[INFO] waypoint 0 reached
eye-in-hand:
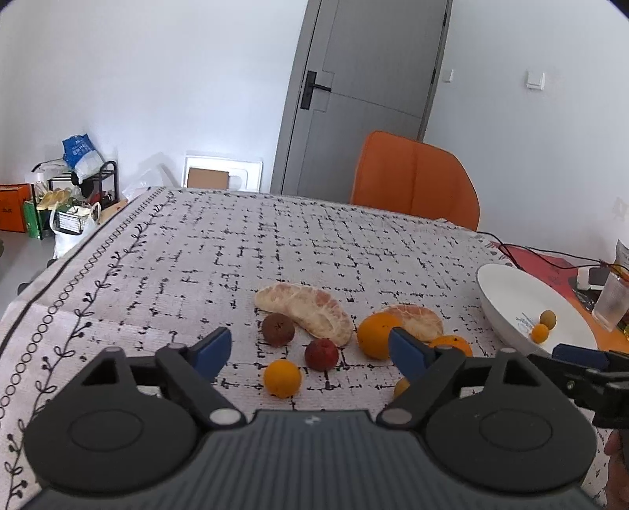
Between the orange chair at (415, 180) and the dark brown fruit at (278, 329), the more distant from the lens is the orange chair.
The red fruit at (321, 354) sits 7.8 inches from the camera.
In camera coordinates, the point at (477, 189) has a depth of 46.8 inches.
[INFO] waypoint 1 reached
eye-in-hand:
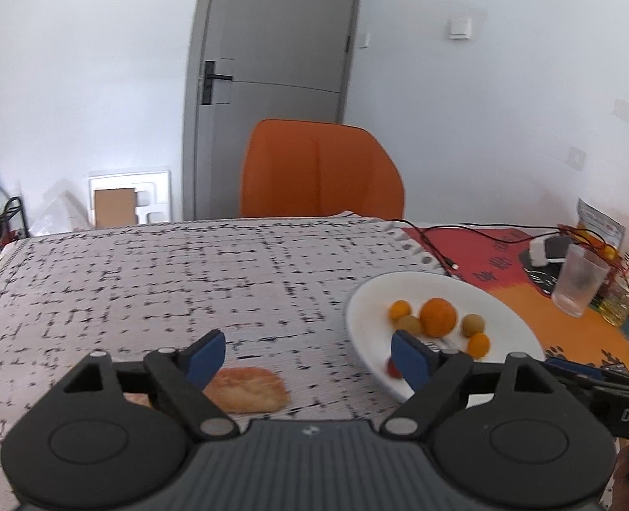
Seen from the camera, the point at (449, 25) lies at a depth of 34.1 inches.
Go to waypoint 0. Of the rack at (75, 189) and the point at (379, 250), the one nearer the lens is the point at (379, 250).
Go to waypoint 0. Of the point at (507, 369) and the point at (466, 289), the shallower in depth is the point at (507, 369).
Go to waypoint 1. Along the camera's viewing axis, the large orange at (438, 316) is 11.2 inches out.
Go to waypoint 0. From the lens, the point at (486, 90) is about 41.8 inches away.
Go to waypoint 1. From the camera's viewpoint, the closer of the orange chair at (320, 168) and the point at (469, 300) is the point at (469, 300).
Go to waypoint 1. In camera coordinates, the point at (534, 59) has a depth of 23.9 inches.
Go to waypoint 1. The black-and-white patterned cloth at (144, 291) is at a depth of 11.9 inches.
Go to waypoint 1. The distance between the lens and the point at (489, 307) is 12.3 inches.
